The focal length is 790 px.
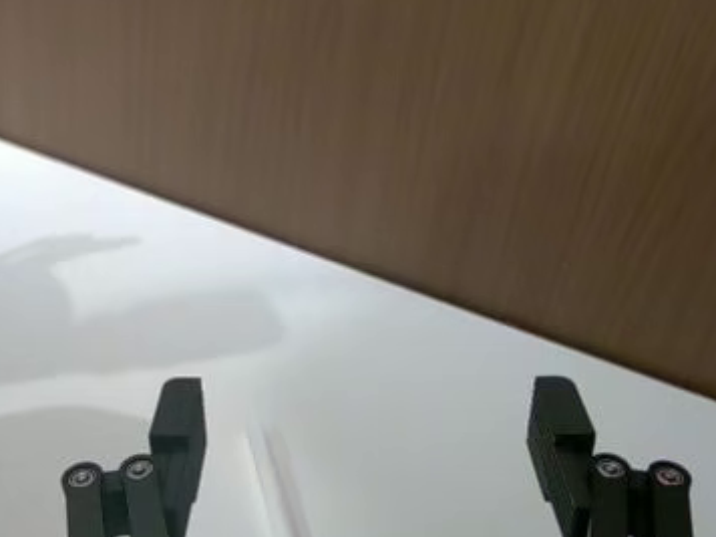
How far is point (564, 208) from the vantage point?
1.334ft

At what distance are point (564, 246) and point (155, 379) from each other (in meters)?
0.216

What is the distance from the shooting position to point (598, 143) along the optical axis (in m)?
0.384

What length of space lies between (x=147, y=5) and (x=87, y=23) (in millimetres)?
50

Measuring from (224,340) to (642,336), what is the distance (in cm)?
21.7

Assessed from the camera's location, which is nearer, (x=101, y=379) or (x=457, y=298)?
(x=101, y=379)

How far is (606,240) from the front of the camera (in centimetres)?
40.6

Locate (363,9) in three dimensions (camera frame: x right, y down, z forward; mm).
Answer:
(2, -134, 401)

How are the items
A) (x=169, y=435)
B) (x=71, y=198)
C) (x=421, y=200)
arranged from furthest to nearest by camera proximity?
1. (x=71, y=198)
2. (x=421, y=200)
3. (x=169, y=435)

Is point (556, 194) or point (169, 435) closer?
point (169, 435)

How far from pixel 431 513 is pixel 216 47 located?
0.280 meters

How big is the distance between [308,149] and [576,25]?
16.3cm

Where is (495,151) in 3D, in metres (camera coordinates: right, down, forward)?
(0.070, -0.060, 0.408)

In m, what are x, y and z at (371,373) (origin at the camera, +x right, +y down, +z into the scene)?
(0.006, 0.051, 0.393)

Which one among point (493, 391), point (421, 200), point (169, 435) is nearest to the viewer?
point (169, 435)

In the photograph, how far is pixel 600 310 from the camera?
16.73 inches

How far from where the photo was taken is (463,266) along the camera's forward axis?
447 mm

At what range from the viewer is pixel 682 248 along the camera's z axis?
0.391 metres

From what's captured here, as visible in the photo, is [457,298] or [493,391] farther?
[457,298]

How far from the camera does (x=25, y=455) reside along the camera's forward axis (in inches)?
12.20

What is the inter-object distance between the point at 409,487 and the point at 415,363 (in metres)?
0.083

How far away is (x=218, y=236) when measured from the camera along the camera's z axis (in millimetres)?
481

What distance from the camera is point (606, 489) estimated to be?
0.149 meters
